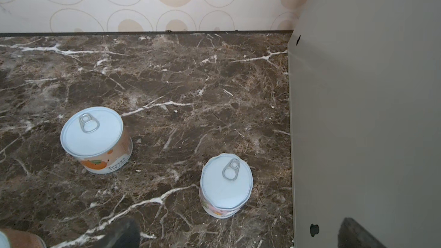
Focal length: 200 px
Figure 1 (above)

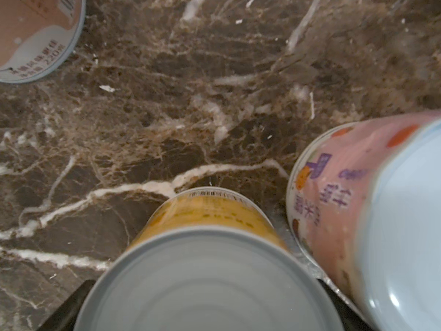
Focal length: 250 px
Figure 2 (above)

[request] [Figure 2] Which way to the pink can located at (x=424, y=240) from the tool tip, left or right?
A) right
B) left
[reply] A
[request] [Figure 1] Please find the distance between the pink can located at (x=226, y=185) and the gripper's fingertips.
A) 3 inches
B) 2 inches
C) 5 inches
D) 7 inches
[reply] D
